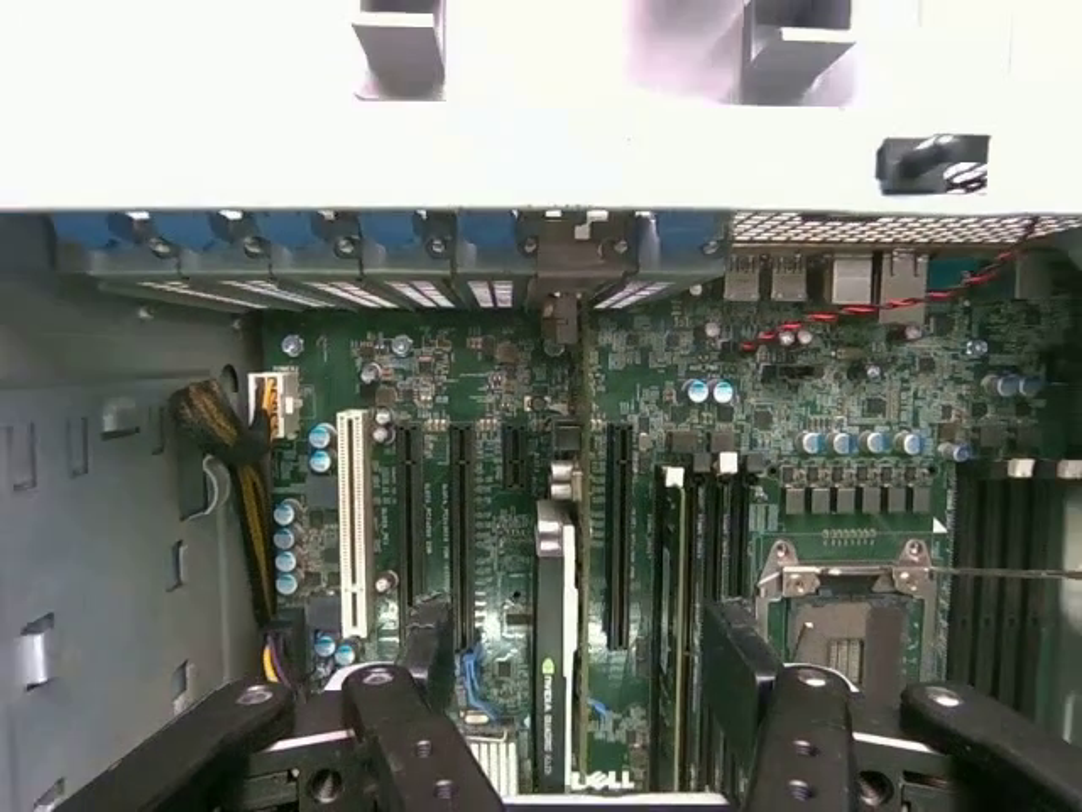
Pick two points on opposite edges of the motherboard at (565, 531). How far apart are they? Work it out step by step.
Real size: about 27.2 cm
Edge pixels: (276, 548), (955, 510)
Size in pixels = sqrt((955 - 276)^2 + (548 - 510)^2) = 680 px
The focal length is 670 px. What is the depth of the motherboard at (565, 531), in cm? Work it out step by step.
Depth = focal length * real size / size in pixels = 670 * 27.2 / 680 = 26.8 cm
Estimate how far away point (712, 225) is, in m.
0.148
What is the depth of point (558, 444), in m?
0.194
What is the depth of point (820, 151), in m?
0.109
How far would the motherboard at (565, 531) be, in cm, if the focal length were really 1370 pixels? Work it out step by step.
Depth = focal length * real size / size in pixels = 1370 * 27.2 / 680 = 54.8 cm
